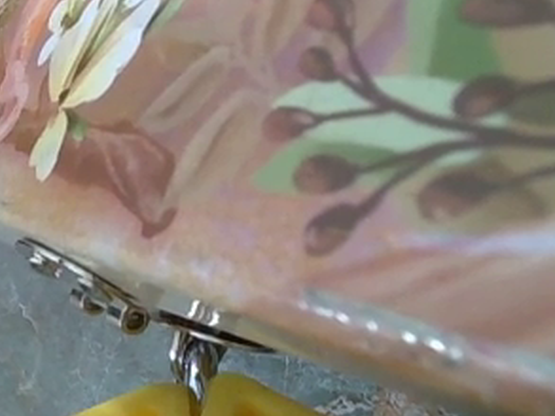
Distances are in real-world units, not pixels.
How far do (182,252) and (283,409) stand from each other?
27 millimetres

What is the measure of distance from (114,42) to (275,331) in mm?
46

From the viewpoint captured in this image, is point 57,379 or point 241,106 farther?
point 57,379

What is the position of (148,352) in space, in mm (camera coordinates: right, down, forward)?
(-35, 39, 204)

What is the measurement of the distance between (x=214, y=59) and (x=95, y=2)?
0.111ft

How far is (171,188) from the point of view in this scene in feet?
0.227

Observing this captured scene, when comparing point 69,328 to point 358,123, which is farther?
point 69,328

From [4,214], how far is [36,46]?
29mm

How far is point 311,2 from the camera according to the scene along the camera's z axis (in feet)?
0.208

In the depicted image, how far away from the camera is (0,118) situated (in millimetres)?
106

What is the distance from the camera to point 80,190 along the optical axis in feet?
0.265

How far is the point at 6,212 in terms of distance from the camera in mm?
92

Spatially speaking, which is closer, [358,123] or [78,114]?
[358,123]

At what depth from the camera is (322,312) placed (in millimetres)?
52

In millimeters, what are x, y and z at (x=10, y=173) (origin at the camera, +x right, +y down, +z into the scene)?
(-35, -5, 95)

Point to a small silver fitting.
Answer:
[84, 284]

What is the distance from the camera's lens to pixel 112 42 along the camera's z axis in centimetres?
8.7

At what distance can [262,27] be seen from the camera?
0.067 meters
